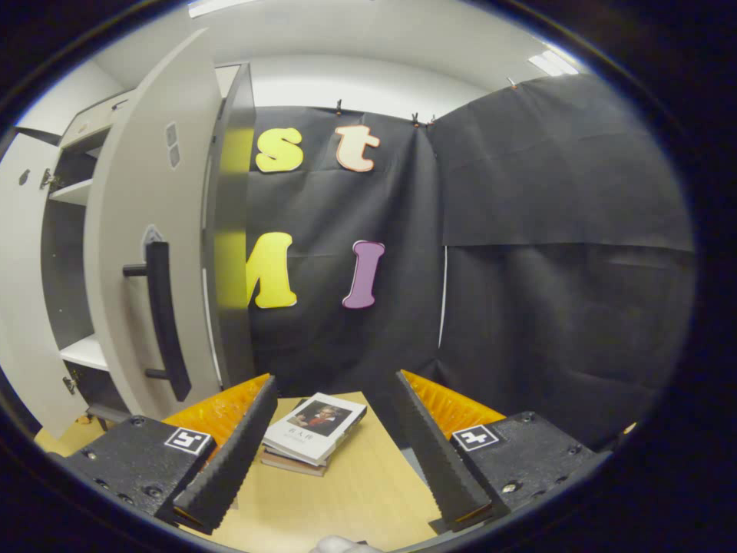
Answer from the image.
Measured from the camera, point [282, 224] is 85.0 cm away.
The distance between the lens and point [364, 291] is 95.0 cm.
Along the camera's viewing axis, point [209, 179] is 29.0 cm out.
The distance between the lens and point [411, 357] is 102.3 cm.
